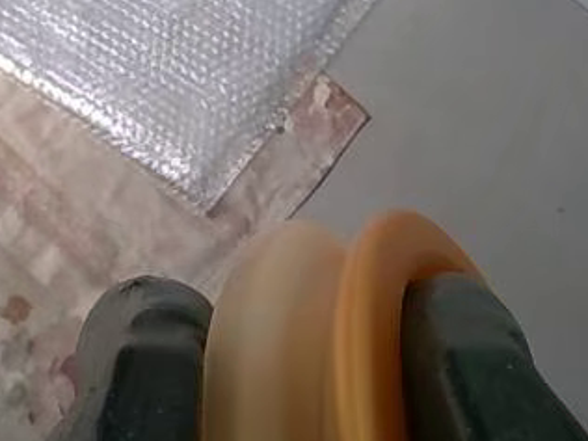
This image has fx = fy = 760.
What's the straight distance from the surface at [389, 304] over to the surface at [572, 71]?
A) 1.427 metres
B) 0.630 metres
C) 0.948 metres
B
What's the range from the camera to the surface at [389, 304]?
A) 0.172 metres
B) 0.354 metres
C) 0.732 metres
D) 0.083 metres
D
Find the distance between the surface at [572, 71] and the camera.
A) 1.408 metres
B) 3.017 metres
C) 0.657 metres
C
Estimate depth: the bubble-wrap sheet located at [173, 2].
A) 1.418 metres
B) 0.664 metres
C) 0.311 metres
B
